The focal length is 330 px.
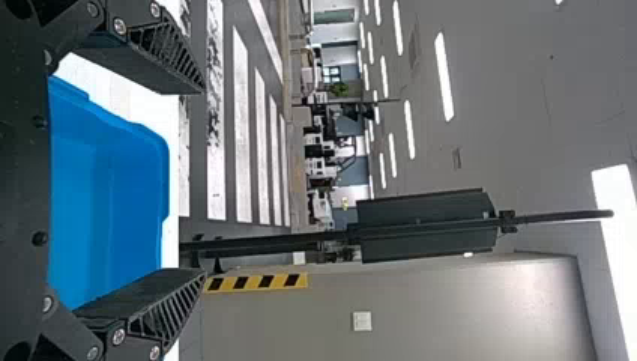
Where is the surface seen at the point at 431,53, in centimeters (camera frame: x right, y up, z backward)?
(171.2, 198.6, -513.7)

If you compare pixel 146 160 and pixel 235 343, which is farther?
pixel 235 343

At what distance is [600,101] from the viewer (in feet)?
6.569

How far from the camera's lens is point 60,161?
1.271 feet

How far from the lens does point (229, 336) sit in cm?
233.5

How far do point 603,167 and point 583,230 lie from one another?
1.473 feet

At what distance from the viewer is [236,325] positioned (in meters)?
2.344

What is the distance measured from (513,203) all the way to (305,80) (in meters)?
5.971

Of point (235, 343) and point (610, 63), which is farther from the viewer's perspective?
point (235, 343)

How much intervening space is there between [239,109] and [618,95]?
325.6cm

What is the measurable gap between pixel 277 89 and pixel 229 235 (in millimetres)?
3739

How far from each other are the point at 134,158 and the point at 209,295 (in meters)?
2.193

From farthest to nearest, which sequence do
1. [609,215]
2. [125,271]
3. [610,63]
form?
[610,63]
[609,215]
[125,271]

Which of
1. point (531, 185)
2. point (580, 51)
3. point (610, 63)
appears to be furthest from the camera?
point (531, 185)

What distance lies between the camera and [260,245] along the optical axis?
66.87 inches

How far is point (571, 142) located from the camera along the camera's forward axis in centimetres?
226.6

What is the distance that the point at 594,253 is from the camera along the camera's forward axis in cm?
208.6

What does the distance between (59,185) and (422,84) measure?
5.954 metres

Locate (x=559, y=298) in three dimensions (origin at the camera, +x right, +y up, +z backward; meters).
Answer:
(1.605, -0.814, -2.199)

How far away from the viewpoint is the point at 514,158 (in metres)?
3.006

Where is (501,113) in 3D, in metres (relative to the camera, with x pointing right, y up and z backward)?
(1.751, 0.646, -3.202)

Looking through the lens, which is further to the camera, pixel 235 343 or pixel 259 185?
pixel 259 185

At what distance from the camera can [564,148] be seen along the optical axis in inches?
92.08
